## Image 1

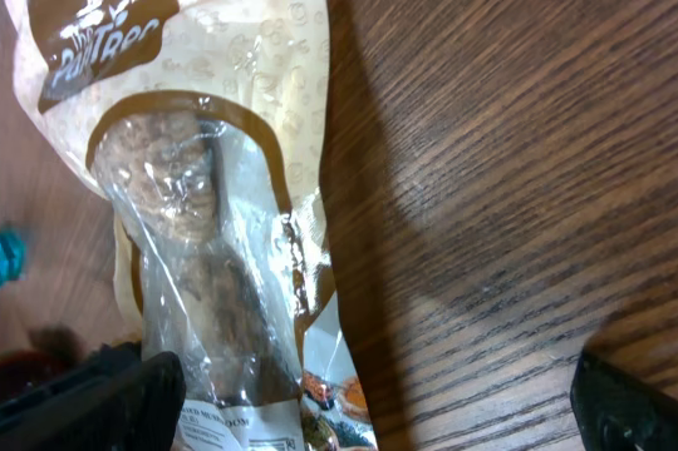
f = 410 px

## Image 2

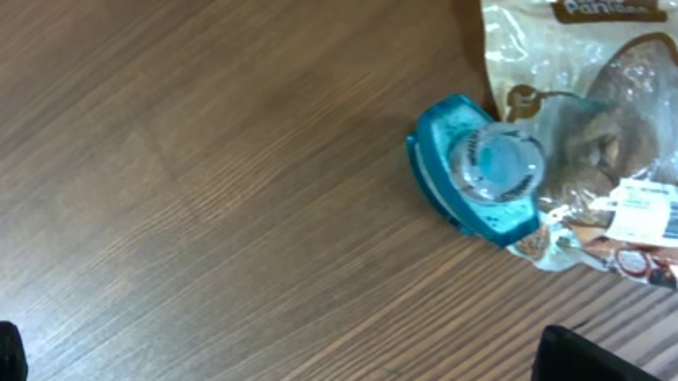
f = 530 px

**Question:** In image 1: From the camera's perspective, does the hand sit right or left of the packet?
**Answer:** right

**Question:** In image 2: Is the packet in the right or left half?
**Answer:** right

